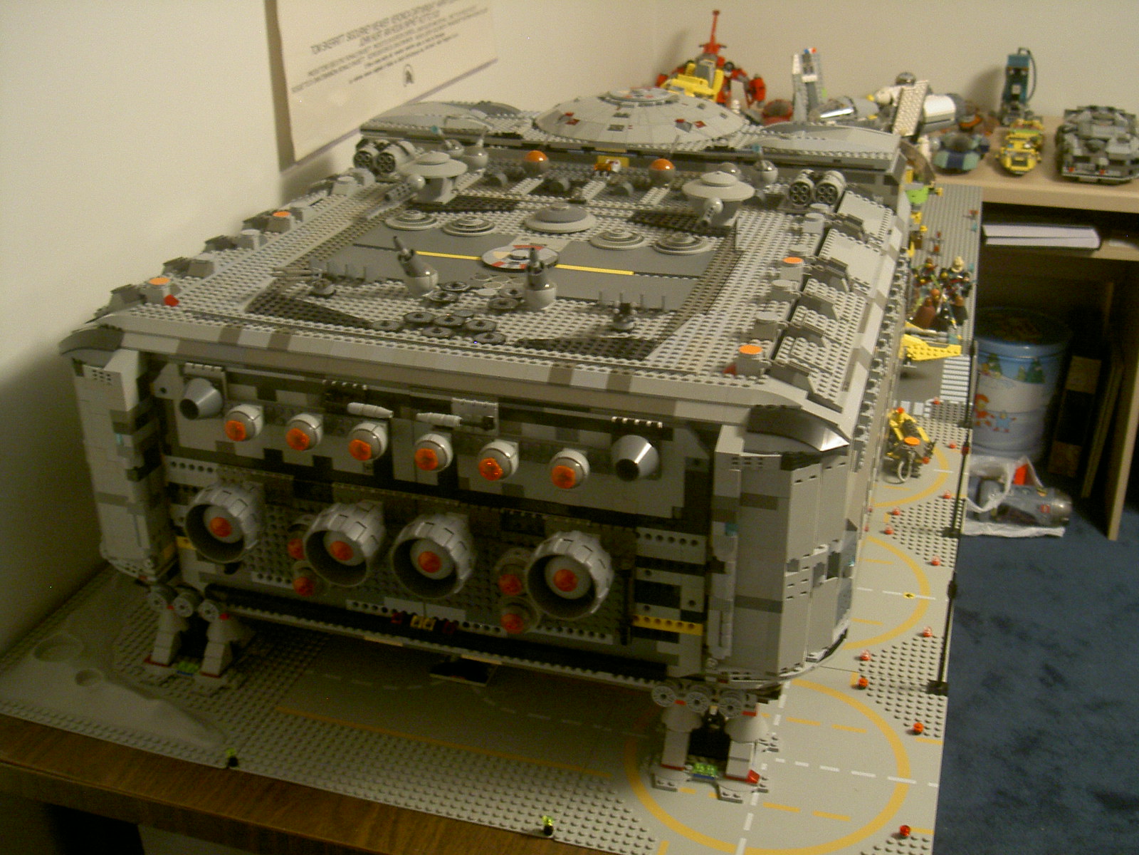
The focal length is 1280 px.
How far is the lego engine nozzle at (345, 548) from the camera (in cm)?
90.3
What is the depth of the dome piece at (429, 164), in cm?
121.6
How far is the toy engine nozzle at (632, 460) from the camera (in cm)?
83.0
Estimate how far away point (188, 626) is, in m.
1.034
